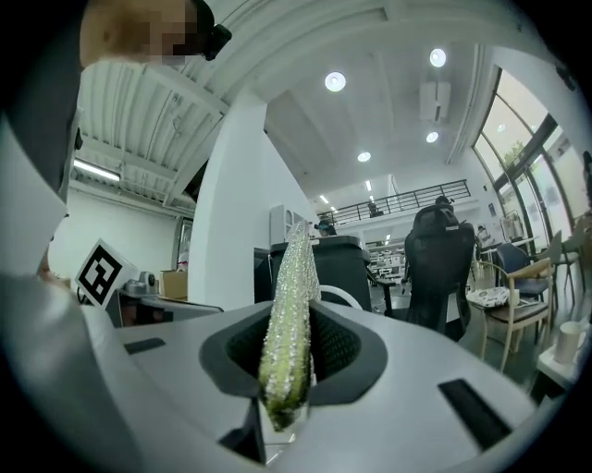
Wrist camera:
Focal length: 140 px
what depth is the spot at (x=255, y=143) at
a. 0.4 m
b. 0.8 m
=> b
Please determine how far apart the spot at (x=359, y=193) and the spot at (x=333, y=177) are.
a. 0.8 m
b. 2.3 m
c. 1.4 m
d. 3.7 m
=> c
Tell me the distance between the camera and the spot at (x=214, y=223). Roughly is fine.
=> 0.5 m
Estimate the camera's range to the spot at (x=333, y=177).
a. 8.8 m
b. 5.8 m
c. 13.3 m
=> b
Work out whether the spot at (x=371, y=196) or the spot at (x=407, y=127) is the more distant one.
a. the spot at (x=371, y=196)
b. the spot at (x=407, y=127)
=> a
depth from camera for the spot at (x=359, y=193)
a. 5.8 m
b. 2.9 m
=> a
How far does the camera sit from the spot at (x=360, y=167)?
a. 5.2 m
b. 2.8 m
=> a
